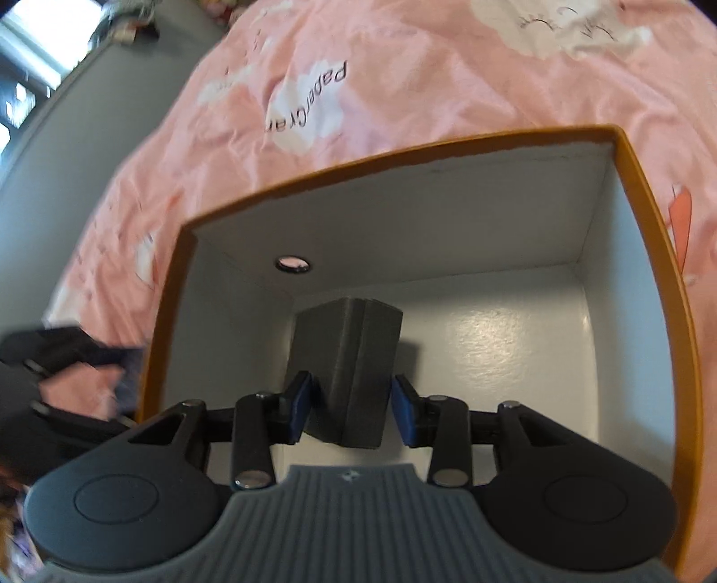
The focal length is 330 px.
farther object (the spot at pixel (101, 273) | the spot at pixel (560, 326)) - The spot at pixel (101, 273).
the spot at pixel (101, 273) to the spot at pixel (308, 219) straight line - 38 centimetres.
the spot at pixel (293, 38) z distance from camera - 35 centimetres.
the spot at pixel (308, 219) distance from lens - 16 centimetres.
